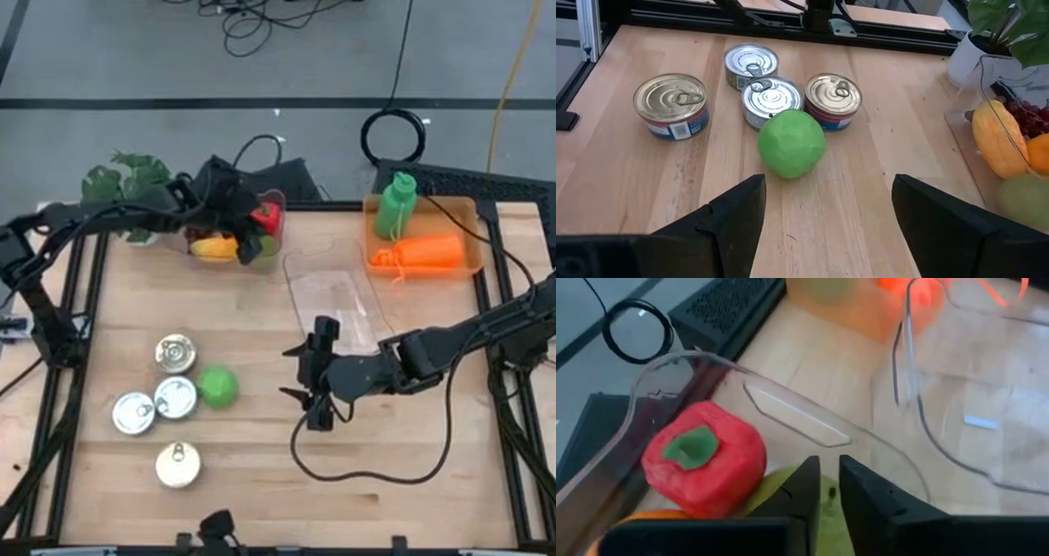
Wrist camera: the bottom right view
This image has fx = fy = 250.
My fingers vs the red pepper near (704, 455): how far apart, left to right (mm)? Left: 67 mm.
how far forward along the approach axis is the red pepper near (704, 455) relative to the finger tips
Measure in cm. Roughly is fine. Roughly 3 cm.
